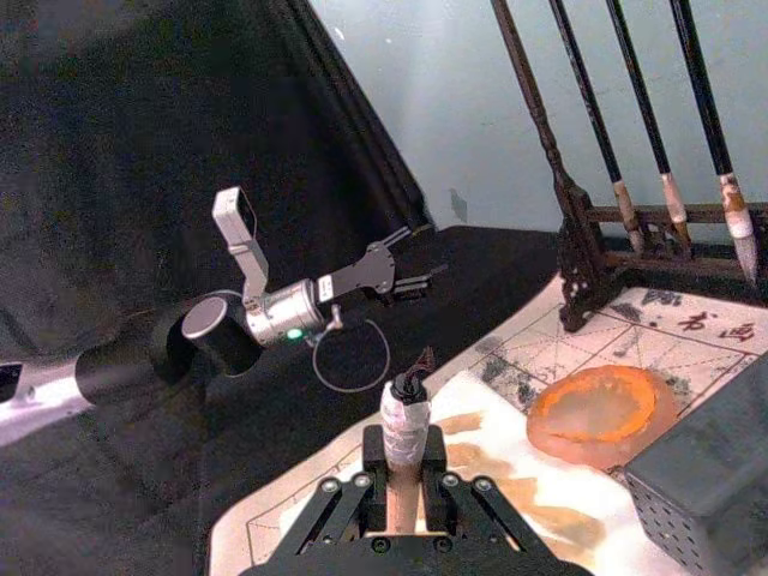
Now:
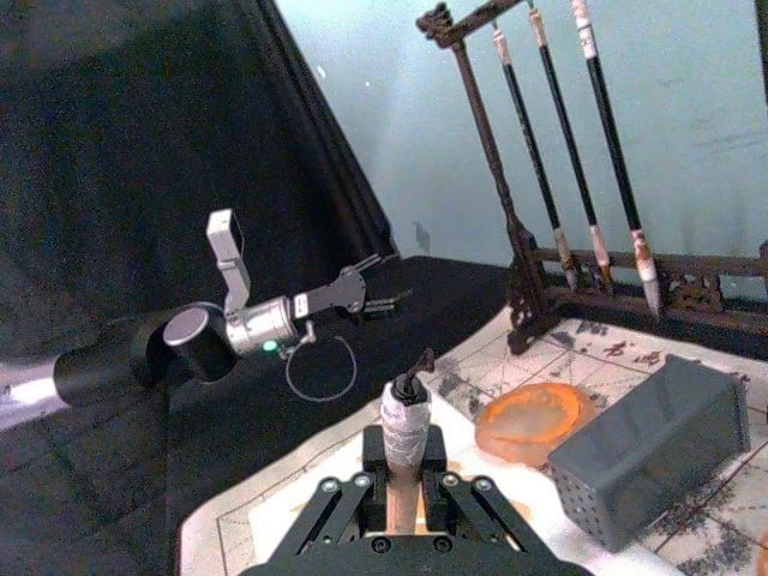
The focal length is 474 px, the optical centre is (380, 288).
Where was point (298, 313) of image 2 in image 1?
[322, 297]
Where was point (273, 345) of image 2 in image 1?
[297, 332]
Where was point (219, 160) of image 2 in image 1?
[238, 138]
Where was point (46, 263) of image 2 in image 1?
[73, 257]
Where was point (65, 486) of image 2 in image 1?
[111, 477]
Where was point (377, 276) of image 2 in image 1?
[409, 251]
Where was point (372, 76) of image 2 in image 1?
[395, 29]
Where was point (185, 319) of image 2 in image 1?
[203, 310]
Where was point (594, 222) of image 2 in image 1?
[667, 170]
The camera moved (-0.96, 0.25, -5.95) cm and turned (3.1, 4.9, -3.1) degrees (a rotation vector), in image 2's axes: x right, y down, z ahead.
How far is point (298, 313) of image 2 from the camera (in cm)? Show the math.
Match in image 1: (322, 297)
Lens distortion: small
With the camera's turn undone = (322, 297) rotated by (-3.1, -4.9, 3.1) degrees = (279, 319)
Disparity in x = 279 - 298 = -19 px
Pixels from centre = 279 - 380 = -101 px
Depth = (focal length · move right - pixels from centre · move ahead) / disparity = (474 · (-0.96) - (-101) · (-5.95)) / (-19) = (-455.04 - 600.95) / (-19) = -1055.99 / (-19) = 55.6 cm
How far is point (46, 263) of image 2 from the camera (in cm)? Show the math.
Match in image 1: (73, 257)
Lens distortion: small
With the camera's turn undone = (73, 257) rotated by (-3.1, -4.9, 3.1) degrees = (15, 263)
Disparity in x = 15 - 46 = -31 px
Pixels from centre = 15 - 380 = -365 px
Depth = (focal length · move right - pixels from centre · move ahead) / disparity = (474 · (-0.96) - (-365) · (-5.95)) / (-31) = (-455.04 - 2171.75) / (-31) = -2626.79 / (-31) = 84.7 cm
